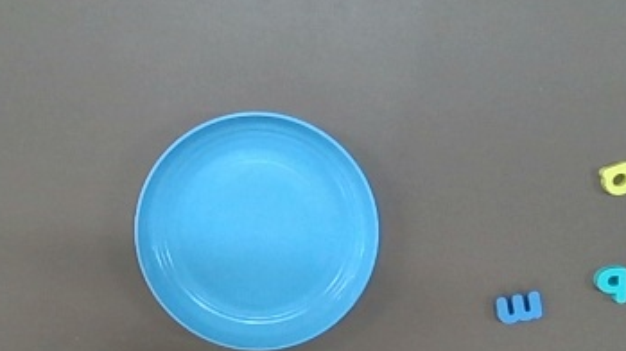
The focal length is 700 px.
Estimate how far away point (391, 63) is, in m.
0.556
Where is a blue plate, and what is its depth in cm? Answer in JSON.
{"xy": [257, 217], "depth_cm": 58.2}
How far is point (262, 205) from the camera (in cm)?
58.0
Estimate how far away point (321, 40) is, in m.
0.555
